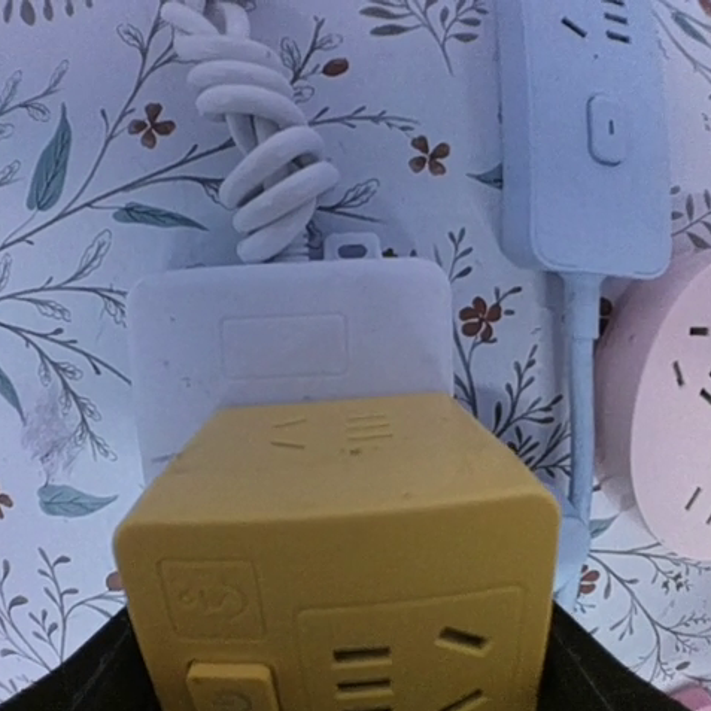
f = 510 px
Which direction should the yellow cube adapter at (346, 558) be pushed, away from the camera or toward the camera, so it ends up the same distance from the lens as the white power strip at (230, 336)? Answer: away from the camera
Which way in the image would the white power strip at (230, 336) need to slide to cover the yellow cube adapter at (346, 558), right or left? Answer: right
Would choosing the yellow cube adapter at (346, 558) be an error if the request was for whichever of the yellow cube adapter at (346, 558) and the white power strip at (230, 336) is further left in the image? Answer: yes
